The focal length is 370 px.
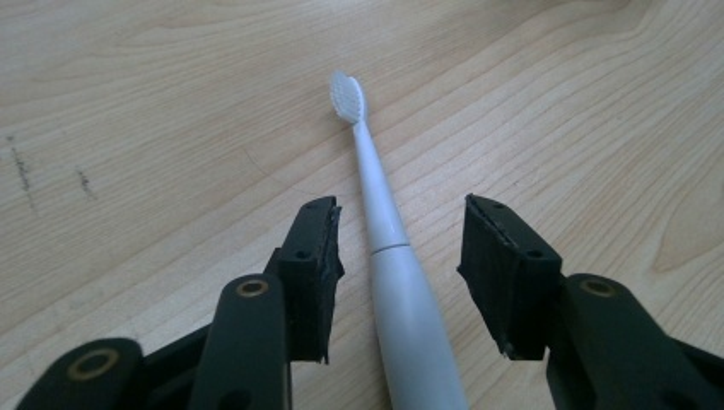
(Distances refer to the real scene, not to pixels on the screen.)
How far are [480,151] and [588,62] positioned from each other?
3.40 inches

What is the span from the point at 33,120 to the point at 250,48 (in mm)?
103

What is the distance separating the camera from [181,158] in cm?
16.5

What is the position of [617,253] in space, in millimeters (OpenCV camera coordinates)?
(111, 21, 161)

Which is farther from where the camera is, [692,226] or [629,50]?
[629,50]

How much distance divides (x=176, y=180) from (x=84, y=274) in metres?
0.050

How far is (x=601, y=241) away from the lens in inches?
6.38

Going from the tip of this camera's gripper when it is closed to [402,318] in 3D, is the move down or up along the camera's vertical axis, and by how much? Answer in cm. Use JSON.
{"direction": "down", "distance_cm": 3.1}

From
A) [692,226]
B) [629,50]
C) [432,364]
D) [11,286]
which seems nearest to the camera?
[432,364]

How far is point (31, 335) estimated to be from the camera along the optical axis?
5.38 inches

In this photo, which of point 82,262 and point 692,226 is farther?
point 692,226

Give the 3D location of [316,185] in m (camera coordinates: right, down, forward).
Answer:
(-0.020, -0.009, 0.164)

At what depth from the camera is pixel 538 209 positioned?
0.166 meters

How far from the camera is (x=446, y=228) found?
0.161 m

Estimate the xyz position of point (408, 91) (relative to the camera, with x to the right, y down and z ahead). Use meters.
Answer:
(0.023, -0.057, 0.184)

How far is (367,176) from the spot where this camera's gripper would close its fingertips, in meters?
0.041

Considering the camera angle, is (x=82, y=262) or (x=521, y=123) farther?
(x=521, y=123)

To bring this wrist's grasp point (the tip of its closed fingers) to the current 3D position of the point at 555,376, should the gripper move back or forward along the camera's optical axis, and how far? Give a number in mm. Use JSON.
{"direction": "back", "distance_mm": 45}

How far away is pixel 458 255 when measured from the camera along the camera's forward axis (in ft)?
0.514

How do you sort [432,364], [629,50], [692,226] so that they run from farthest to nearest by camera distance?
[629,50] > [692,226] > [432,364]

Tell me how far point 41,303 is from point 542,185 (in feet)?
0.698

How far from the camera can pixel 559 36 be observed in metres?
0.203

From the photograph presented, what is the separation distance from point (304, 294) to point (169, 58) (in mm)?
165

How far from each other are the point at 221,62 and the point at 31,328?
13.7cm

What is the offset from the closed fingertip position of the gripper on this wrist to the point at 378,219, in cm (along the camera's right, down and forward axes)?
(-0.3, -0.2, 2.9)

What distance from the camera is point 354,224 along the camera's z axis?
6.25 inches

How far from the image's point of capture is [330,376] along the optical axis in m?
0.138
